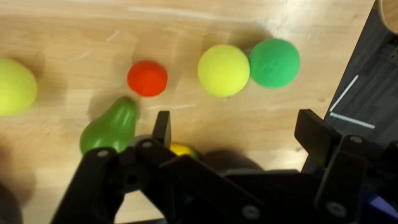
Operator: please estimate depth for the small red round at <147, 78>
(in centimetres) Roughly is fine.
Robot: 25
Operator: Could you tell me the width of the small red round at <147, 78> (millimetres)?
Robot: 47
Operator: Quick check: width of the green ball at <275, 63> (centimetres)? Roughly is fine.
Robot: 6
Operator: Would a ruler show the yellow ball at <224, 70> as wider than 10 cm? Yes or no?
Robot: no
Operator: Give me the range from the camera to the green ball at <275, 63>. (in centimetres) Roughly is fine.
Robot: 26
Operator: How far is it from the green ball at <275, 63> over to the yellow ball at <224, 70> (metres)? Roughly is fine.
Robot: 0.06
